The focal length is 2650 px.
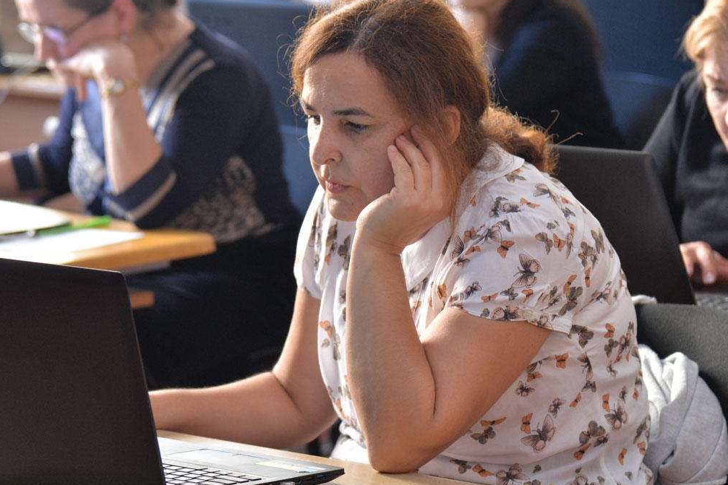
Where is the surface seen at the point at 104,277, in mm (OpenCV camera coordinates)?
(-217, 29, 2220)

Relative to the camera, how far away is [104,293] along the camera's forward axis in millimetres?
2222

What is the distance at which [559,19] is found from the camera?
5.79m

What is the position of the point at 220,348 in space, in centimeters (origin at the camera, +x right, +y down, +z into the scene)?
(-27, 20, 493)

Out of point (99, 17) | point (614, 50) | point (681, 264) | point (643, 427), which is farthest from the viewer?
point (614, 50)

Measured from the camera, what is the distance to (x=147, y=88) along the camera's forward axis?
498 cm

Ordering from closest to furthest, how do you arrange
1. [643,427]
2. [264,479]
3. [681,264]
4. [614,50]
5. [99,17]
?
1. [264,479]
2. [643,427]
3. [681,264]
4. [99,17]
5. [614,50]

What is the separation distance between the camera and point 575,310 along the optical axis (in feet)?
8.90

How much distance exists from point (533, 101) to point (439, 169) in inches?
117

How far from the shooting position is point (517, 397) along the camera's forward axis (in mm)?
2708

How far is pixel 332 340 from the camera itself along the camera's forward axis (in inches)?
119

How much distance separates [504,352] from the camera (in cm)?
259

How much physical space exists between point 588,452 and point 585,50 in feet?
9.89

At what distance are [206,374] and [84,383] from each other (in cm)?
265

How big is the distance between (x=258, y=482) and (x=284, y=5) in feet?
11.5

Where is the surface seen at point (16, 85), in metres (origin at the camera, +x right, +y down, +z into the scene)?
(-0.90, -0.41, 6.88)

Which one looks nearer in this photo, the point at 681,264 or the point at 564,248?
the point at 564,248

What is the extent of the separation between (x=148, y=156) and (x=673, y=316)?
1854 millimetres

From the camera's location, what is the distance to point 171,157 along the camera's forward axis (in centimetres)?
487

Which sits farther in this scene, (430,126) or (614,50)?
(614,50)

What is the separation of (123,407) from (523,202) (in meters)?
0.59

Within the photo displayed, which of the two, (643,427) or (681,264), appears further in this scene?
(681,264)

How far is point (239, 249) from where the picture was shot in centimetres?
508
